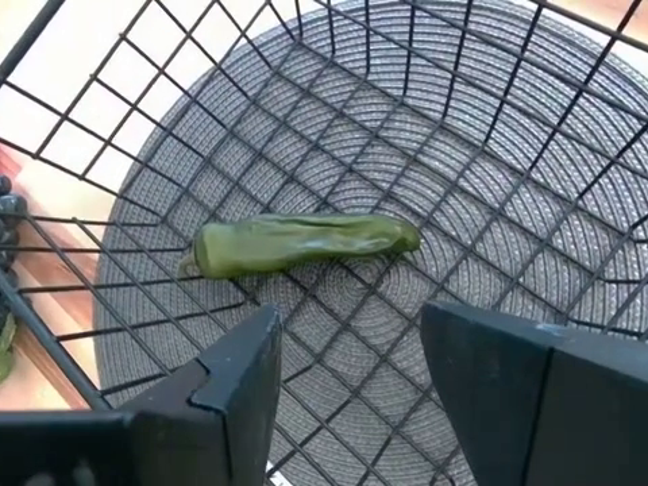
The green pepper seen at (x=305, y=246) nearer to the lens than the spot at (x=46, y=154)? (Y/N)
Y

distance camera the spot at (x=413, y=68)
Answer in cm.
about 27.8 centimeters

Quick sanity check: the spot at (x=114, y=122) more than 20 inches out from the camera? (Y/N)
N

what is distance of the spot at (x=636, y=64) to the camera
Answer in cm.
about 24.4 centimeters

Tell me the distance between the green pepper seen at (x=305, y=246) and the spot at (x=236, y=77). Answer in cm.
about 14.5 centimeters

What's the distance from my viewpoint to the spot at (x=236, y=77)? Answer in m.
about 0.307 meters

